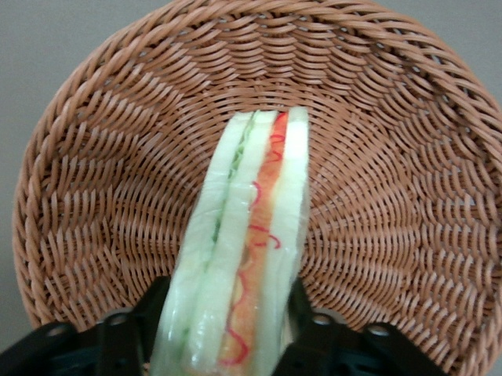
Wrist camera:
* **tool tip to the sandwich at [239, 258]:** 3 centimetres
